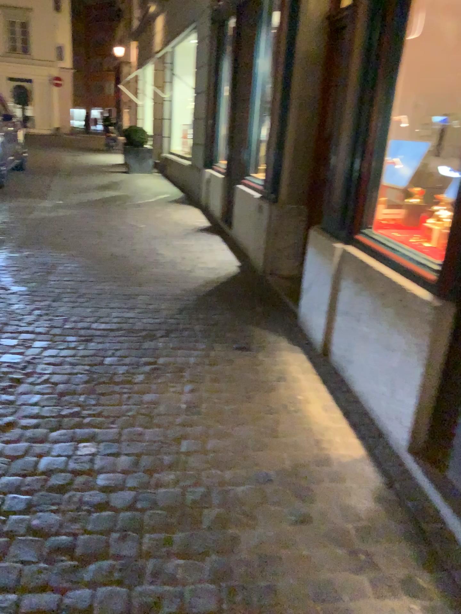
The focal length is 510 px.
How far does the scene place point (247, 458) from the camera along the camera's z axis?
2.20 meters

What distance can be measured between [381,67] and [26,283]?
120 inches

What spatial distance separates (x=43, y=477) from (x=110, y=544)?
18.0 inches

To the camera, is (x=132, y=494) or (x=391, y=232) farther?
(x=391, y=232)

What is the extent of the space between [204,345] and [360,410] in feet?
3.57

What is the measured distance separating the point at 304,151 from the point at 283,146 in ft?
0.69

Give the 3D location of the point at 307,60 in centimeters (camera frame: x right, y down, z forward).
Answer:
(64, -199, 420)

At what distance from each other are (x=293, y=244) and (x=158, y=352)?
6.50ft

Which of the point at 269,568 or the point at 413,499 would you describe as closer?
the point at 269,568

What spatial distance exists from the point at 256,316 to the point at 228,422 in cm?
144

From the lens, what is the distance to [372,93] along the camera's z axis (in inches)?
110

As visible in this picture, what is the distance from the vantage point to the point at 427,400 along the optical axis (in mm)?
2123

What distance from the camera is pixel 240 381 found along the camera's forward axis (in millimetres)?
2861

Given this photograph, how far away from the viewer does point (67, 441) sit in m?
2.23

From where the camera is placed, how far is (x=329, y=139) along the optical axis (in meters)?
4.35

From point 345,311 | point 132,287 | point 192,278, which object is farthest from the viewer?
point 192,278

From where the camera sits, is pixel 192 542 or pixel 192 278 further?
pixel 192 278

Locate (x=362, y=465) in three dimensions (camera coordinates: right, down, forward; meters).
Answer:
(0.57, 0.71, 2.19)

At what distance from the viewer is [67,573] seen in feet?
5.26

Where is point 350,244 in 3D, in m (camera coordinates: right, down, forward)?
(0.72, -0.33, 3.01)

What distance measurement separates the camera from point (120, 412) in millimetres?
2486

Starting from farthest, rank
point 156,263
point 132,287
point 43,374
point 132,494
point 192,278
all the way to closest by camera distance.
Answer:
point 156,263
point 192,278
point 132,287
point 43,374
point 132,494

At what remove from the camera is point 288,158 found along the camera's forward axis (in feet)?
14.7
